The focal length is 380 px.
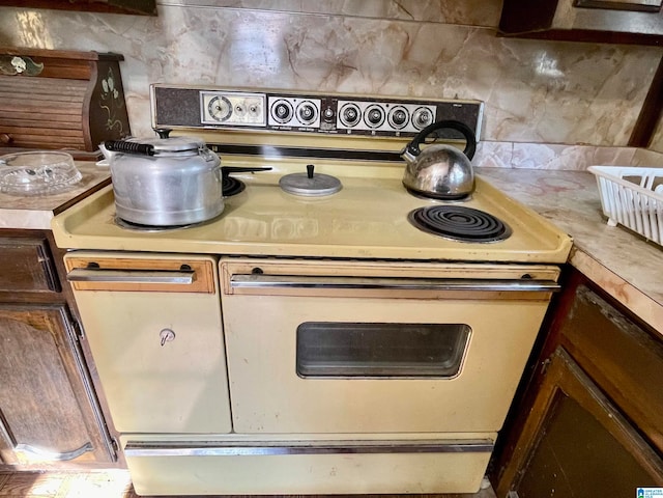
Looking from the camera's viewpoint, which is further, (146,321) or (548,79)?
(548,79)

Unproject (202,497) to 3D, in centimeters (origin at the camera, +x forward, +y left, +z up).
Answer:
(120, 41, -79)

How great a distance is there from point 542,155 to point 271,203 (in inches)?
42.0

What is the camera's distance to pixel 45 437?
3.55 feet

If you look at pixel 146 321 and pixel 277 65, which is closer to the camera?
pixel 146 321

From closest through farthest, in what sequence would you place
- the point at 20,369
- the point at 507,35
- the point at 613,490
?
the point at 613,490 < the point at 20,369 < the point at 507,35

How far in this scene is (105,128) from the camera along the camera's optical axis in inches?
45.9

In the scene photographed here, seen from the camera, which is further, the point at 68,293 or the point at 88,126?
the point at 88,126

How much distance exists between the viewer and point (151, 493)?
45.1 inches

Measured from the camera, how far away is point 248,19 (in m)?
1.21

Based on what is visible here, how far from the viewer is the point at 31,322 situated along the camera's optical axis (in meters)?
0.91

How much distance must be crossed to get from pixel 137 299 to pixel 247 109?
0.68 metres

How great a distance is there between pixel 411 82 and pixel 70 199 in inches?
42.8

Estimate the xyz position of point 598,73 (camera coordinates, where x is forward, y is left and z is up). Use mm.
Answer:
(1342, -949, 625)

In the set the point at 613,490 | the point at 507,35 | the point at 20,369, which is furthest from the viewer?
the point at 507,35

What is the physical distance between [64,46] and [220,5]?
510 mm

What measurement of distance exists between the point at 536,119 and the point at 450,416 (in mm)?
1088

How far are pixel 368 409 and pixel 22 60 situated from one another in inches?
54.2

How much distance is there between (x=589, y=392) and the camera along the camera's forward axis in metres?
0.78

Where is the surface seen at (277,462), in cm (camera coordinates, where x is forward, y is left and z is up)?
(110, 16, -62)

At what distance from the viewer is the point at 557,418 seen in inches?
36.2

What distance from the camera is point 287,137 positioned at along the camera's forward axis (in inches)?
48.9

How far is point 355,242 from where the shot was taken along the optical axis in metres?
0.83
